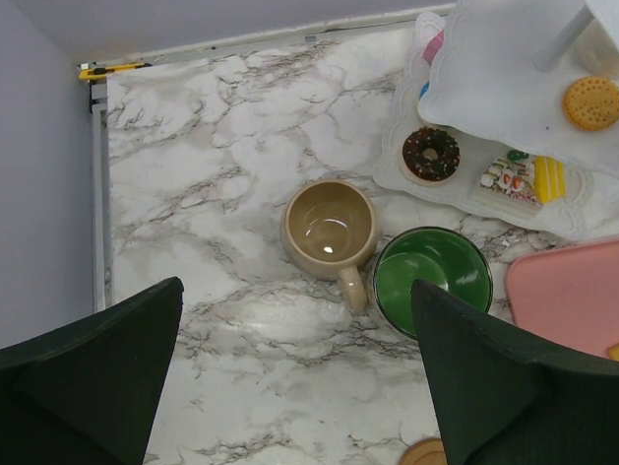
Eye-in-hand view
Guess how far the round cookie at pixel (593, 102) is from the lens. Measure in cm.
33.0
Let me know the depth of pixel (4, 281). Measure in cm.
36.2
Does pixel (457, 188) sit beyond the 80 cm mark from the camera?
No.
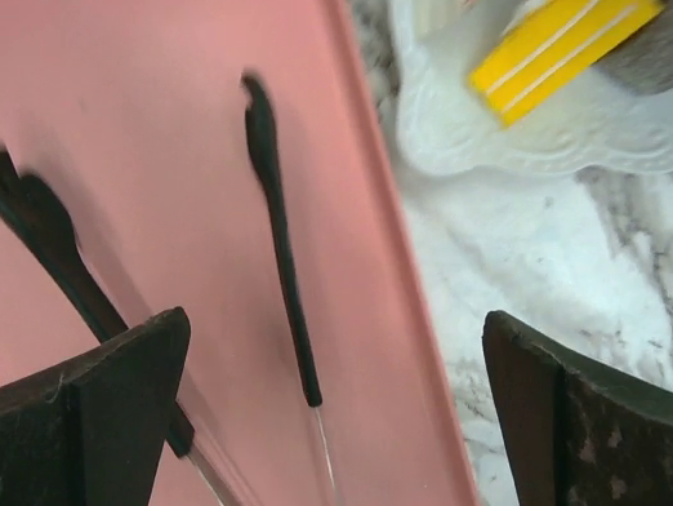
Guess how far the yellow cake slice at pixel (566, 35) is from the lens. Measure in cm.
20.4
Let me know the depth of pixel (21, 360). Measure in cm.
19.6
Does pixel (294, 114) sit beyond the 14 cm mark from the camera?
Yes.
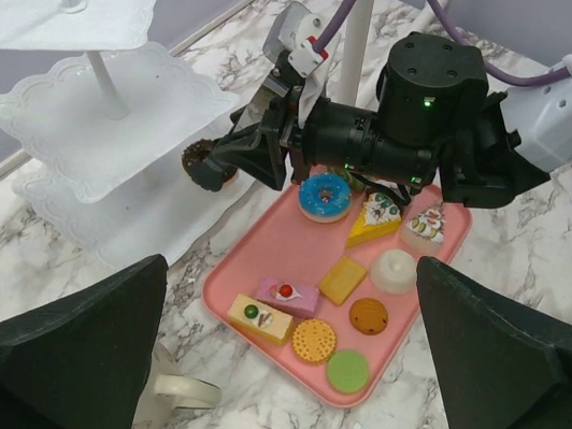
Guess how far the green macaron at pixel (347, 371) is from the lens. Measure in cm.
43.8
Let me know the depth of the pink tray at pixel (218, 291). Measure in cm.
49.3
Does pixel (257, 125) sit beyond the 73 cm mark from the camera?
No.
